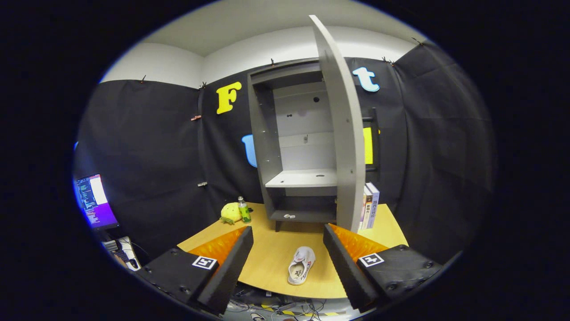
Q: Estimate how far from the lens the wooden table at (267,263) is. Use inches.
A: 18.6 in
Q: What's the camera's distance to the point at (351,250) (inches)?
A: 3.4 in
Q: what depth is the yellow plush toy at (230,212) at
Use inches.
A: 31.7 in
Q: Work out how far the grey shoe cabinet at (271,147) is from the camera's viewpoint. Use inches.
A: 29.1 in
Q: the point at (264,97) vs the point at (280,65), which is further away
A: the point at (264,97)
